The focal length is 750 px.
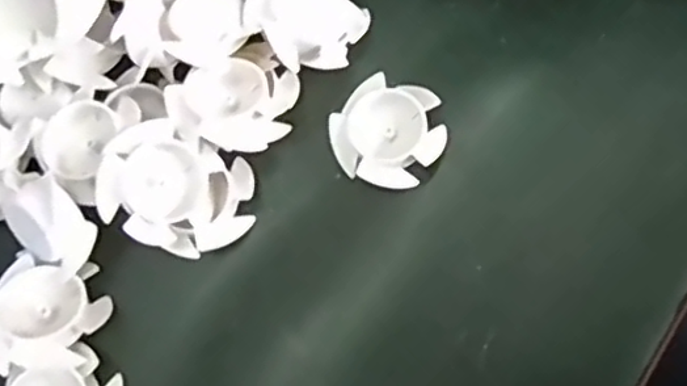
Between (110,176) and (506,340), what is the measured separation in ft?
0.478

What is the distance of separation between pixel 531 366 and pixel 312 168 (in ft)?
0.345

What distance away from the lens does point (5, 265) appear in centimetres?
27.9

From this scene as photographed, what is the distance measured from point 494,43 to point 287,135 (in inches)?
3.42

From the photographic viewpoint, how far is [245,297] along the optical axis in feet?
0.898

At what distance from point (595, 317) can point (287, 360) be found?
10.9 centimetres

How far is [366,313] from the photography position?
26.5 cm

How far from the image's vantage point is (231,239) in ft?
0.895

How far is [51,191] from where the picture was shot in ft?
0.846

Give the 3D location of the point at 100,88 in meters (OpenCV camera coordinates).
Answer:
(-0.088, -0.039, 0.277)

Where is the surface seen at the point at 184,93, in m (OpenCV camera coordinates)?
(-0.056, -0.036, 0.266)

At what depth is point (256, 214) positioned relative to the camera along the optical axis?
28.0 centimetres

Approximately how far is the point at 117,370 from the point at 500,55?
179 millimetres

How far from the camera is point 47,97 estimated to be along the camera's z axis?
28.5 cm

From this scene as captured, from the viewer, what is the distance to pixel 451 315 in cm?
26.2

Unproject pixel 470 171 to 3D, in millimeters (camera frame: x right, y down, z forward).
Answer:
(47, -8, 272)

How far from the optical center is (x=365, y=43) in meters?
0.291
